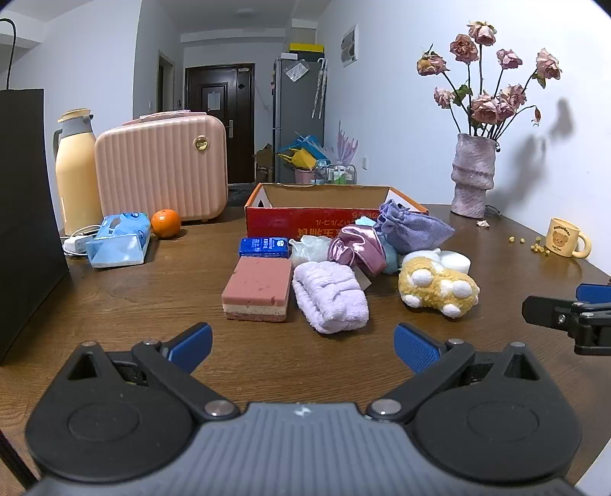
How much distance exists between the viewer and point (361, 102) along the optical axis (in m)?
1.900

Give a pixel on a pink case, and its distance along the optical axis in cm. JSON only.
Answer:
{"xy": [162, 168], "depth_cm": 51.9}

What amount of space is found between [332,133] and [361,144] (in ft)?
2.491

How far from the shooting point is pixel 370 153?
6.112 feet

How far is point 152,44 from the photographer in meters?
2.173

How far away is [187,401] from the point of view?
0.199ft

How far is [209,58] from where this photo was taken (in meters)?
3.603

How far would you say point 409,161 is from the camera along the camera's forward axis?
4.598 feet

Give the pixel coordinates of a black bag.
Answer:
(23, 214)

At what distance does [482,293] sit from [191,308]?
1.300 feet

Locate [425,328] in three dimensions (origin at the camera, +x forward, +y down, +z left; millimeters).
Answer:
(293, 82, -136)

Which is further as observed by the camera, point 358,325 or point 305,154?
point 305,154

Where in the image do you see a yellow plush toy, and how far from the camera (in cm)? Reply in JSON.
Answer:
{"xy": [439, 290], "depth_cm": 29.8}

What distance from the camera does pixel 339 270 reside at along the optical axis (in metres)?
0.311

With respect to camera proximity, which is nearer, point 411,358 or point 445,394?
point 445,394

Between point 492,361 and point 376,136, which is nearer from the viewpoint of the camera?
point 492,361

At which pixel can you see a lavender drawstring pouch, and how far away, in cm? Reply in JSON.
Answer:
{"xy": [414, 227], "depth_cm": 36.2}

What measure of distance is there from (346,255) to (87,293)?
0.368 metres

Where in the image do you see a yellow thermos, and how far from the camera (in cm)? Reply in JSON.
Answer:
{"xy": [75, 172], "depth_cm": 47.2}

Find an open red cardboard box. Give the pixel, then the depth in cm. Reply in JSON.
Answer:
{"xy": [317, 223], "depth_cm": 47.4}

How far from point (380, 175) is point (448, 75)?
870 millimetres

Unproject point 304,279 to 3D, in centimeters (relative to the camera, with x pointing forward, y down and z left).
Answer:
(30.3, 2.5, -0.1)

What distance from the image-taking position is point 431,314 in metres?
0.315
